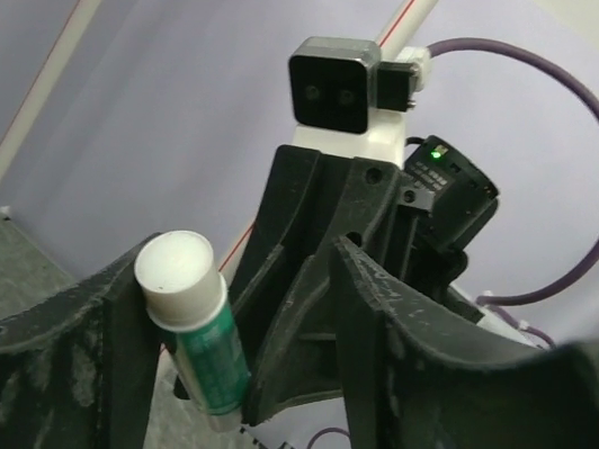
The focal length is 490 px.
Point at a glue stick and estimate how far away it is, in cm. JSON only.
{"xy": [181, 280], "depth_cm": 10.4}
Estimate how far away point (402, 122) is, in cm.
25.1
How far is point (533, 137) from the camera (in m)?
0.81
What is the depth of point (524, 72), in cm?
80.0
